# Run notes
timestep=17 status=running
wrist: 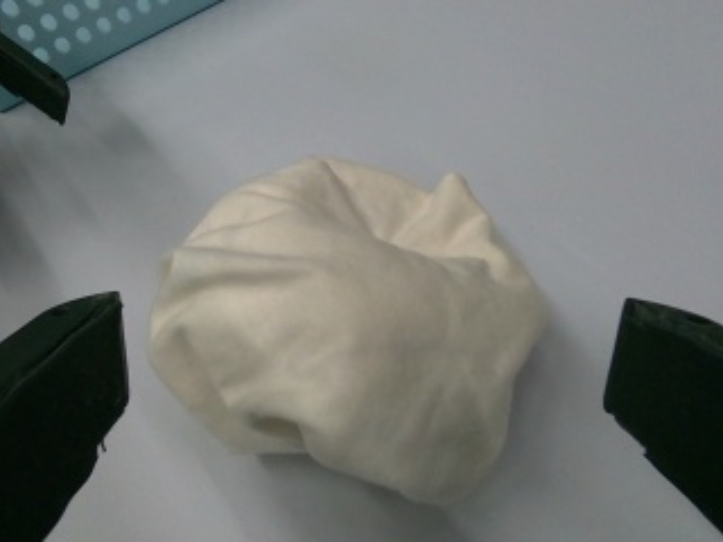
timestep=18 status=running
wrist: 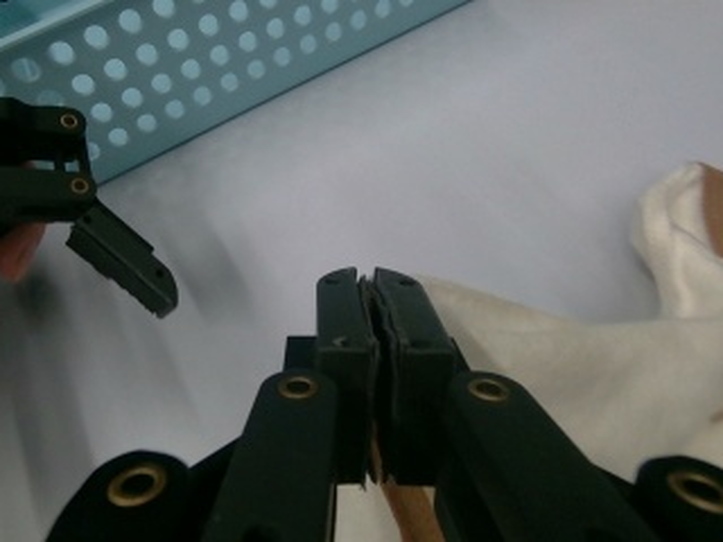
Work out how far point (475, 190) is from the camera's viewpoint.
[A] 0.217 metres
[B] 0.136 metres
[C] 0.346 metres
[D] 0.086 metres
A
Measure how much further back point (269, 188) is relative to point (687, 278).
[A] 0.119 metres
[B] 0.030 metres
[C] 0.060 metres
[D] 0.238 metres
C
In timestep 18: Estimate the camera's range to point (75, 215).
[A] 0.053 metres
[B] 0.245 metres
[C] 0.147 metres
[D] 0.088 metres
C
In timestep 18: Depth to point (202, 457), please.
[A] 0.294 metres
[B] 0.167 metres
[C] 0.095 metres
B
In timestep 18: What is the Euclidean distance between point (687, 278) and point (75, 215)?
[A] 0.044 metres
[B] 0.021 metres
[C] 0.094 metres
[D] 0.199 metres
D
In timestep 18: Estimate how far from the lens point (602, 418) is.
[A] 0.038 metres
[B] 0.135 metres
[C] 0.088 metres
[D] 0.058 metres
B
